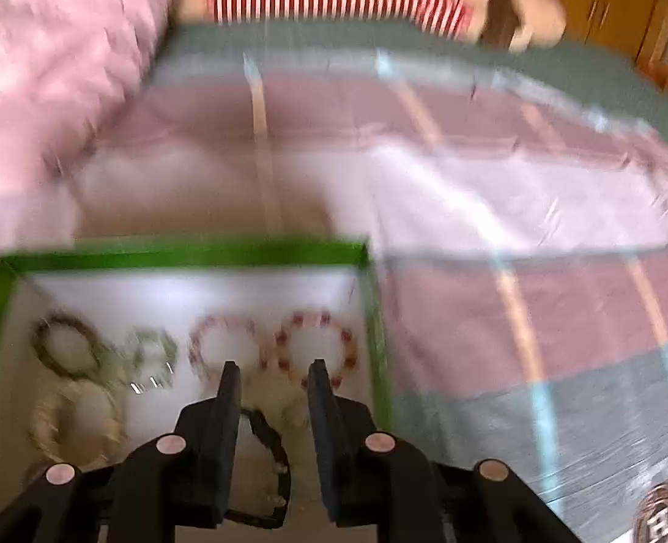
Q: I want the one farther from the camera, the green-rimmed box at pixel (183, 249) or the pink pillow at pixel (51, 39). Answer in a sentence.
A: The more distant is the pink pillow.
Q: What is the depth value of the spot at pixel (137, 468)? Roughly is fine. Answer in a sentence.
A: Its depth is about 0.06 m.
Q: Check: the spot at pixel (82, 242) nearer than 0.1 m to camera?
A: No.
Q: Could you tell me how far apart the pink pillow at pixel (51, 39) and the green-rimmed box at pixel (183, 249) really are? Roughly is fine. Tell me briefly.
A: About 0.37 m apart.
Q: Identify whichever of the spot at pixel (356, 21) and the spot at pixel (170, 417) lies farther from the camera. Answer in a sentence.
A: The spot at pixel (356, 21) is more distant.
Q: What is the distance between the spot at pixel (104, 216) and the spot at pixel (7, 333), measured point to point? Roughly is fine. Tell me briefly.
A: 0.15 m or so.
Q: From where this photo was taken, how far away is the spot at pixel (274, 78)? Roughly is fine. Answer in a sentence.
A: The depth is 0.47 m.
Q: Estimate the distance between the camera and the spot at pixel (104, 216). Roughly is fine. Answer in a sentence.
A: The depth is 0.32 m.
